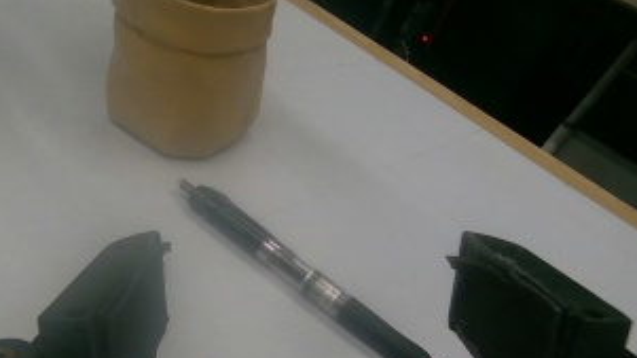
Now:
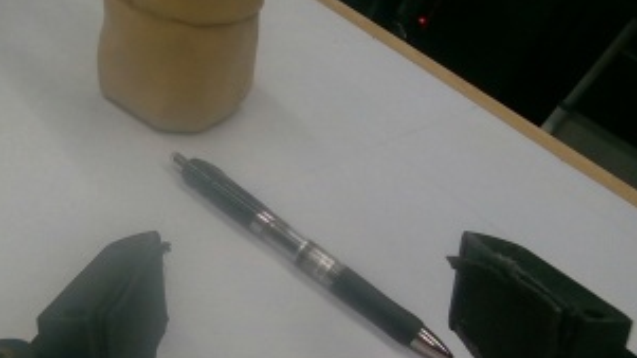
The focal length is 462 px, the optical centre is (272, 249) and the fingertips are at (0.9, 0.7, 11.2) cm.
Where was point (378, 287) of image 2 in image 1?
[384, 319]
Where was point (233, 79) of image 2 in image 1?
[240, 107]
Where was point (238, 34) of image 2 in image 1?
[245, 64]
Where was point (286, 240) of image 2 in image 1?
[292, 270]
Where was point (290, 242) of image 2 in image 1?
[296, 272]
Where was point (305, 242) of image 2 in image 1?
[311, 272]
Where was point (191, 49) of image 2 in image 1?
[199, 78]
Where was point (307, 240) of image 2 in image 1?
[313, 270]
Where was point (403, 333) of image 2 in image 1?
out of view
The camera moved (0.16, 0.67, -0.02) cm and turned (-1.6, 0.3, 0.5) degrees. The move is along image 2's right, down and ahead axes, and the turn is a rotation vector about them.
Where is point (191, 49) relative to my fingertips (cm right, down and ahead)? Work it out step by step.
Match in image 1: (199, 78)
Lens distortion: small
Without the rotation = (199, 78) rotated by (1.6, -0.3, -0.5) degrees = (194, 64)
Parallax in y = 64 - 49 = 15 px
Pixels from centre = 64 - 249 = -185 px
Depth = (focal length · move down - pixels from centre · move ahead) / parallax = (462 · 0.67 - (-185) · (-0.02)) / 15 = (309.54 - 3.7) / 15 = 305.84 / 15 = 20.4 cm
Right of the camera = (x - centre x) · depth / focal length = (191 - 272) · 20.4 / 462 = -3.6 cm
Down from the camera = (y - centre y) · depth / focal length = (49 - 249) · 20.4 / 462 = -8.8 cm
Offset = (right, down, depth) - fingertips = (-3.6, -8.8, 20.4) - (0.9, 0.7, 11.2) = (-4.5, -9.5, 9.2) cm
If I closed now, would that point be between the fingertips? no
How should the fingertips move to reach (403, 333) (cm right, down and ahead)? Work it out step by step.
Match in image 1: out of view, so can't triangulate
Estimated depth ≈ 17.8 cm
Right of the camera = (x - centre x) · depth / focal length = (403 - 272) · 17.8 / 462 = 5.0 cm
Down from the camera = (y - centre y) · depth / focal length = (333 - 249) · 17.8 / 462 = 3.2 cm
Offset = (right, down, depth) - fingertips = (5.0, 3.2, 17.8) - (0.9, 0.7, 11.2) = (4.1, 2.5, 6.6) cm
If I closed now, would that point be between the fingertips? no
